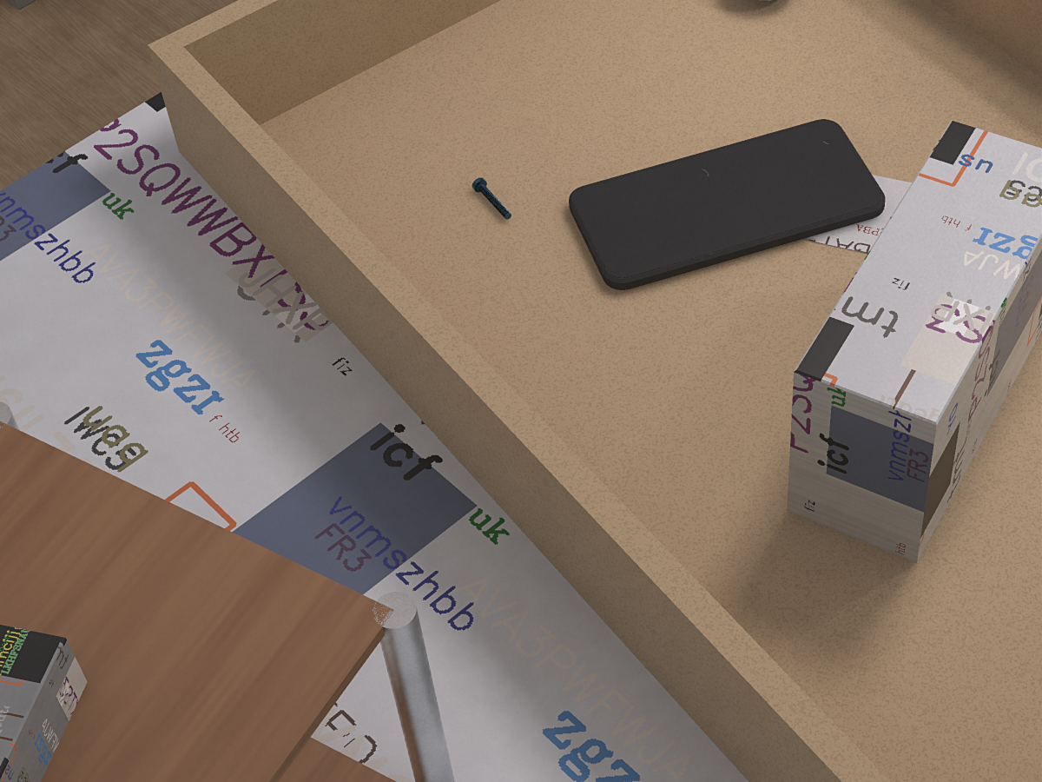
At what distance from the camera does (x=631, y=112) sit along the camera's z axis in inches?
40.30

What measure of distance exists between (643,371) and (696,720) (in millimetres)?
190

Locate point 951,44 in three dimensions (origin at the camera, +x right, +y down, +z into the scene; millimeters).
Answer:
(234, -188, 1038)

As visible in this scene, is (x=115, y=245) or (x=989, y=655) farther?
(x=115, y=245)

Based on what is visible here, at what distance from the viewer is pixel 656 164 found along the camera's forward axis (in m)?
1.00

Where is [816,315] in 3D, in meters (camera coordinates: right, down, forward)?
(0.143, -0.036, 0.922)

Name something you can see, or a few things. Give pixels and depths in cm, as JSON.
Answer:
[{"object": "phone", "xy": [724, 203], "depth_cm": 96.2}, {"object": "bolt", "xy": [483, 188], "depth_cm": 98.8}]

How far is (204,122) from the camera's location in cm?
96.1

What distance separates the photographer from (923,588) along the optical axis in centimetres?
81.9

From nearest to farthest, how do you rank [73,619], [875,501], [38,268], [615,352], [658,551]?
[73,619] → [658,551] → [875,501] → [615,352] → [38,268]

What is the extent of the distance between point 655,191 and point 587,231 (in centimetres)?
4.3

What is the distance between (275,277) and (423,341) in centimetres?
15.9

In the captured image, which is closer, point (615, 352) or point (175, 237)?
point (615, 352)

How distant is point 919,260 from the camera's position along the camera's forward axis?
2.651 feet

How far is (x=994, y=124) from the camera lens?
99.6cm

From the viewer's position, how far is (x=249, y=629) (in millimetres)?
659

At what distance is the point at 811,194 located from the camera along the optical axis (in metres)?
0.96

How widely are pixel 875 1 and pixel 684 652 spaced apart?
0.46 m
